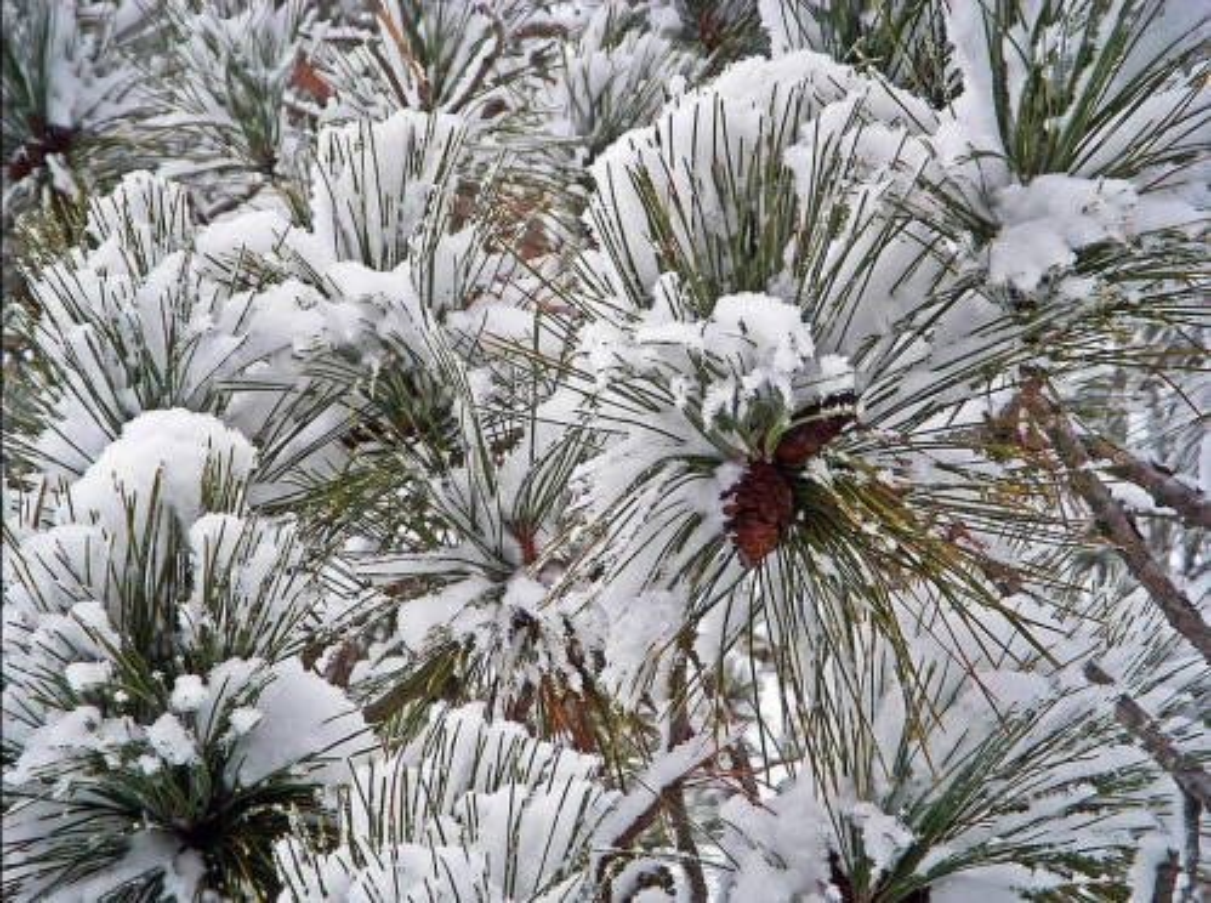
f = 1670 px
1. Does the pine cone at pixel (758, 510) have a width larger than 10 cm? (Y/N)
N
2. What depth does the camera see the cluster of pine cone at pixel (770, 481) at?
Somewhere near 118.6 cm.
3. If you measured the cluster of pine cone at pixel (770, 481) with a tape, what would you get along its longest side?
Best guess, 13.6 cm.
4. Compute the depth of the pine cone at pixel (758, 510) in camera coordinates.
It's 117.6 cm away.
